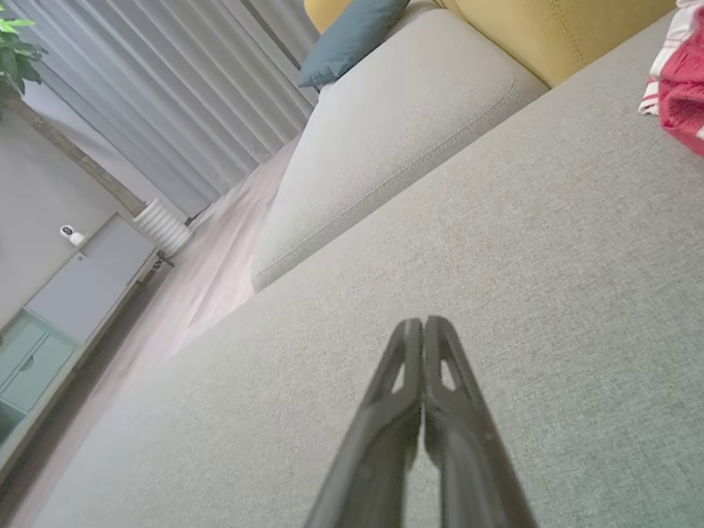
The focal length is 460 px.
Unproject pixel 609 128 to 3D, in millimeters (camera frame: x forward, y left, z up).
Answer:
(293, -171, 91)

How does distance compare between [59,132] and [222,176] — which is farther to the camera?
[222,176]

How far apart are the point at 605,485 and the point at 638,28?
524 mm

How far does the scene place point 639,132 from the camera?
0.268 m

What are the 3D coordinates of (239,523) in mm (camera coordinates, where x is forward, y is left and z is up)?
(280, 68, -157)

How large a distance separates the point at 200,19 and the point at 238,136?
0.852 meters

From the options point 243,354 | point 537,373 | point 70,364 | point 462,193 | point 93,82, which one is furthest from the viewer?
point 93,82

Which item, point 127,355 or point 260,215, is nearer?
point 127,355

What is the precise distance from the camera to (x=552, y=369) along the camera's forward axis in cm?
19.9

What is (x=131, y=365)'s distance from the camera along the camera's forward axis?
2284mm

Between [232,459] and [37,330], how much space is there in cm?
252.0

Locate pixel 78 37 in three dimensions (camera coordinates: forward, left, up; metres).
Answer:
(3.718, 1.972, 1.647)

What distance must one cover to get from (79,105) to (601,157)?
4.495 metres

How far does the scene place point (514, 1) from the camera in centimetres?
56.3

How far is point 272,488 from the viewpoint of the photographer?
0.910 feet

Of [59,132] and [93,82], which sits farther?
[93,82]

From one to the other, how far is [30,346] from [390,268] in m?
2.531

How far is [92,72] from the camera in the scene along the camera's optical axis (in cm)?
384.4

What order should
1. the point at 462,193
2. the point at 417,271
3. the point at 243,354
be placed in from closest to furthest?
1. the point at 417,271
2. the point at 462,193
3. the point at 243,354

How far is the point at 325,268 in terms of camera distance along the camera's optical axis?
462 mm

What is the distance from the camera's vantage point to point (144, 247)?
3.267 m

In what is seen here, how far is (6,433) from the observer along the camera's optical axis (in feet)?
6.932

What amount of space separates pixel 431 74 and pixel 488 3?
0.459 feet
